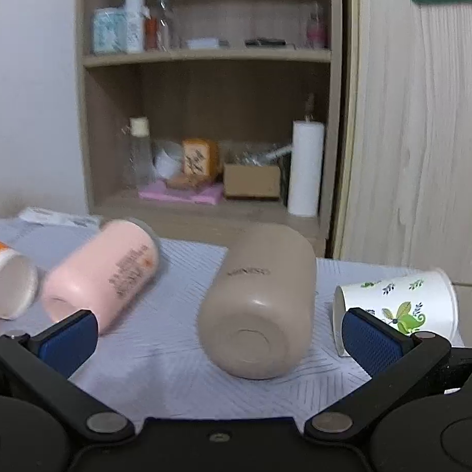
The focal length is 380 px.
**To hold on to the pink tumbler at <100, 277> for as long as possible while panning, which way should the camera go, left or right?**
left

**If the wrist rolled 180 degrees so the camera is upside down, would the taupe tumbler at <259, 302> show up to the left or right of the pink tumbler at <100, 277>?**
left

